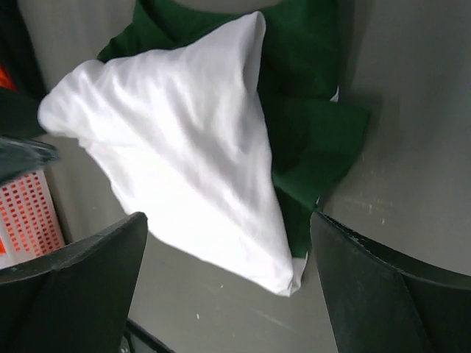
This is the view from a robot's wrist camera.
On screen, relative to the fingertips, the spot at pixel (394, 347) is lower.
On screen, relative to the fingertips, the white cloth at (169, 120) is higher.
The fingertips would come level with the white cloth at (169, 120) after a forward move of 6.6 cm.
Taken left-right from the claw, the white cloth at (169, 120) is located 3.8 cm to the left.
